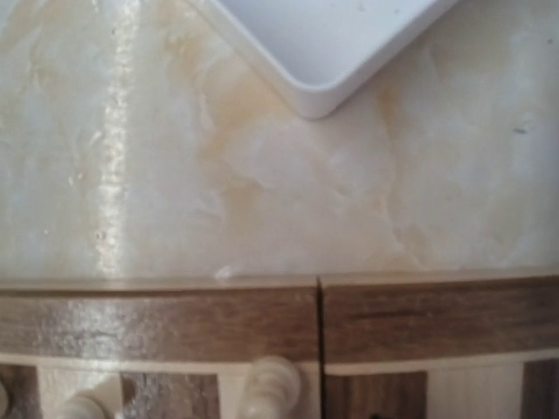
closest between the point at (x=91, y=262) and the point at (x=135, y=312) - The point at (x=135, y=312)
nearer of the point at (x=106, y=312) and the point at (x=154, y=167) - The point at (x=106, y=312)
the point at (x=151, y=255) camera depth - 0.150 m
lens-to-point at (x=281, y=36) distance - 0.146 m
